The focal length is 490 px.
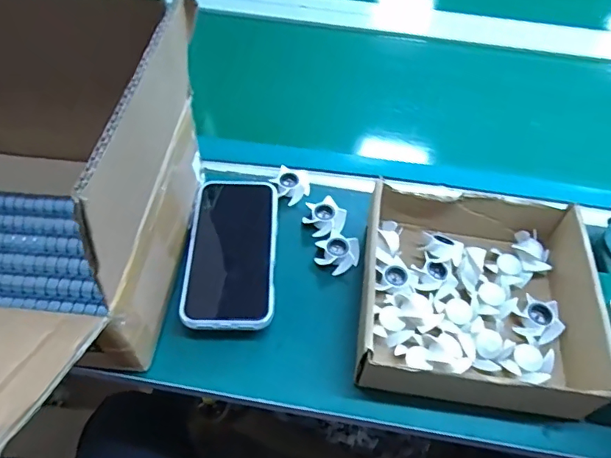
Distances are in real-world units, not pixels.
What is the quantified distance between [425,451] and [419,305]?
0.578 metres

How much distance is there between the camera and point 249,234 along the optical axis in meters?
0.657

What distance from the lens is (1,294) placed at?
1.433ft

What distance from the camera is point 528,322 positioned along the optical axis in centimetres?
45.8

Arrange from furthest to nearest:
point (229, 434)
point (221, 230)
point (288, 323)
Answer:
point (229, 434) → point (221, 230) → point (288, 323)

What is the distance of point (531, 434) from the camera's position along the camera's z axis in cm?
41.3

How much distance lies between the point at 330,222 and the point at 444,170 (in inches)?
23.54

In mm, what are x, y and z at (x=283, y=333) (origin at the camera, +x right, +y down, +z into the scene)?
(-21, 100, 471)

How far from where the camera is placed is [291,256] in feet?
1.613

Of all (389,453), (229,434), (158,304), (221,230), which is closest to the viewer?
(158,304)

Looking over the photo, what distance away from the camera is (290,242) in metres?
0.499

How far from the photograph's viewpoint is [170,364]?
0.438m

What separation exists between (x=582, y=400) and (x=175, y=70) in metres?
0.417

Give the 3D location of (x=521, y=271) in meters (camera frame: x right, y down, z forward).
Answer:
(0.214, 0.042, 0.486)

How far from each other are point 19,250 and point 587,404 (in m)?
0.511

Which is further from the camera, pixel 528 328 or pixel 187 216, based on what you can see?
pixel 187 216

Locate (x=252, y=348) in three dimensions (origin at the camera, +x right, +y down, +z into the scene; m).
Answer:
(-0.050, 0.113, 0.462)

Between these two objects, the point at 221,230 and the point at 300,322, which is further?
the point at 221,230

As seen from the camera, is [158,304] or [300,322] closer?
[158,304]

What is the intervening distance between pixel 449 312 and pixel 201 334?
23.0 cm

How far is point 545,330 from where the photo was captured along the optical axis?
450 mm

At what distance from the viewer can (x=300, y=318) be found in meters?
0.479

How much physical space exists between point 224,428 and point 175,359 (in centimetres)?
64.1
